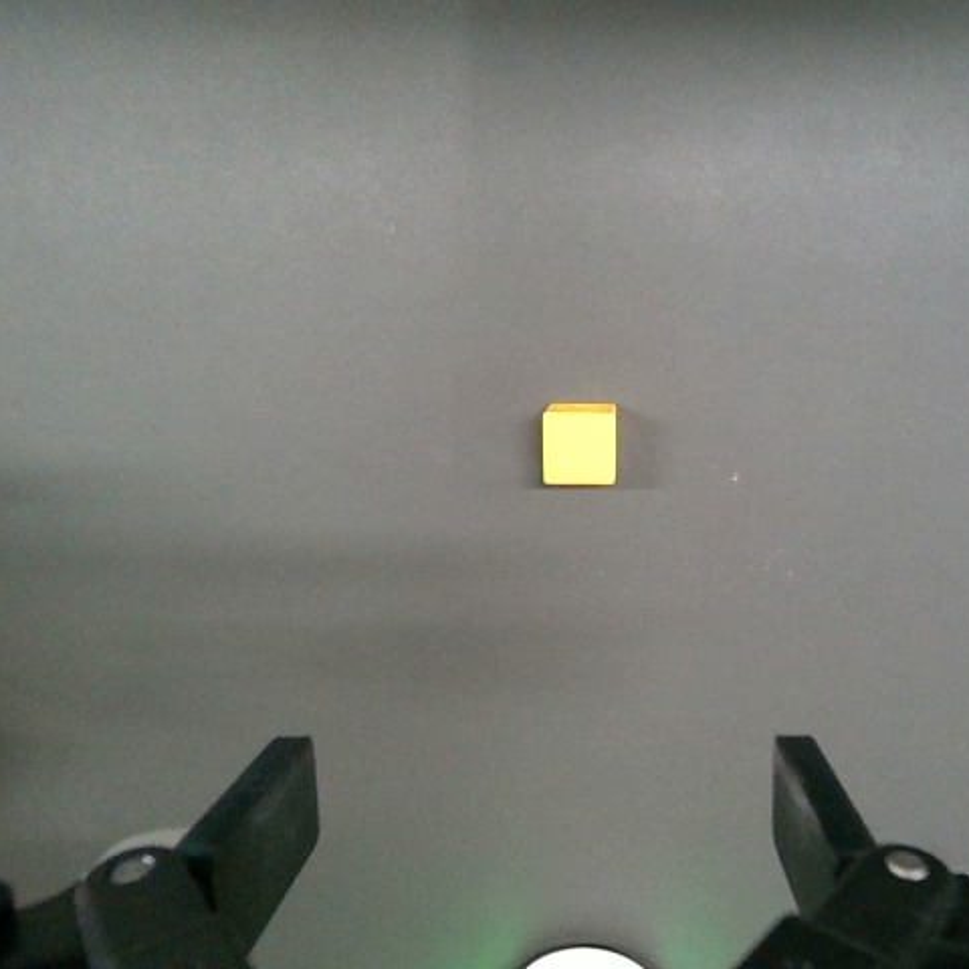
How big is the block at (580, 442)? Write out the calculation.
Physical span ≈ 5.8 cm
Edge pixels: (580, 402), (580, 485)
Span in the image = 485 − 402 = 83 px
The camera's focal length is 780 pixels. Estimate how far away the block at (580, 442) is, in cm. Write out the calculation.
Distance from the camera = focal length × physical span ÷ span in the image = 780 × 5.8 ÷ 83 = 54.5 cm
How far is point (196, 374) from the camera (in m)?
0.59
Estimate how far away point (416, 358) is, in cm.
57.7
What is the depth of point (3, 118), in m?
0.55
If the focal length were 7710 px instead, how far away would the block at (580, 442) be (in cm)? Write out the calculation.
Distance from the camera = focal length × physical span ÷ span in the image = 7710 × 5.8 ÷ 83 = 538.8 cm
